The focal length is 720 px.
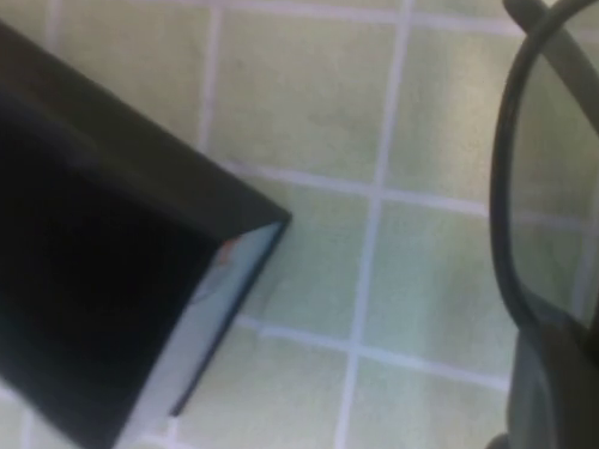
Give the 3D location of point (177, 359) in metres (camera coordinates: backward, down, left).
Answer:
(-0.171, 0.032, 0.029)

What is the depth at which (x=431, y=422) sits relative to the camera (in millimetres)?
180

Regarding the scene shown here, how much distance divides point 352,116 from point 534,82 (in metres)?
0.04

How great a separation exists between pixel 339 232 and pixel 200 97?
5.2 cm

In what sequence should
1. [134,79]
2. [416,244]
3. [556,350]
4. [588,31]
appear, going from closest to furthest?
1. [556,350]
2. [588,31]
3. [416,244]
4. [134,79]

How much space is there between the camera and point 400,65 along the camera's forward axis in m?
0.17

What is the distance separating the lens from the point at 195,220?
0.15 m

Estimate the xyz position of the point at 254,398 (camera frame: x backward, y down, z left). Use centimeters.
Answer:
(-19.7, 4.7, 1.2)

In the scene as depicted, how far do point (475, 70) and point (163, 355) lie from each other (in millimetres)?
96

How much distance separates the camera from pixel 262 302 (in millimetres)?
193

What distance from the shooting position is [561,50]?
157mm

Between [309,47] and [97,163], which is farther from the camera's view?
[309,47]

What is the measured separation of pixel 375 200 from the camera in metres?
0.18

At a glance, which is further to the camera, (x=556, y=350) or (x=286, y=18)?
(x=286, y=18)

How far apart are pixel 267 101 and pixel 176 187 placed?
0.132ft

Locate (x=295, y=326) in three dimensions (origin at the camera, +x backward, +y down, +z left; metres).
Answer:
(-0.191, 0.027, 0.001)

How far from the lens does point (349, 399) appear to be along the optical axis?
18.7 centimetres

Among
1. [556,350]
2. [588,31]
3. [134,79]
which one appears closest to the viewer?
[556,350]

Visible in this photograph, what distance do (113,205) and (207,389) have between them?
7.0cm

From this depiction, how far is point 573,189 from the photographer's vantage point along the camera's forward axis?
160 millimetres

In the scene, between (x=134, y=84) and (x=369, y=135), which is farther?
(x=134, y=84)

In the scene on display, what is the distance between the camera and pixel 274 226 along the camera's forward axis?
178 millimetres

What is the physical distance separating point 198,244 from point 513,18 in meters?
0.09
